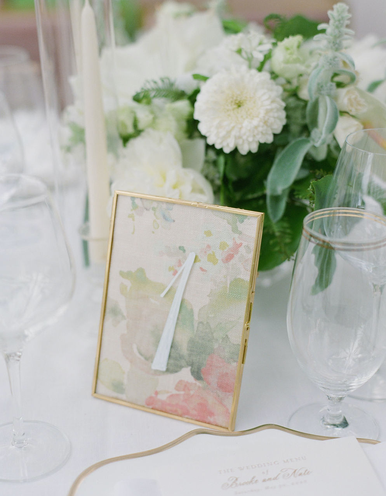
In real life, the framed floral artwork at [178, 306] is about 6.9 inches long.
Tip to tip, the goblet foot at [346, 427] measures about 2.8 inches.
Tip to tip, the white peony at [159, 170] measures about 3.6 inches.
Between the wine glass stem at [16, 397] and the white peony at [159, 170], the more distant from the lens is the white peony.
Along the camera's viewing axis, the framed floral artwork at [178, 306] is 26.4 inches out.
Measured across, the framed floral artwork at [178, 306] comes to 4.8 inches.
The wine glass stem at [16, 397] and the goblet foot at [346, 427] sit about 10.3 inches from each other.
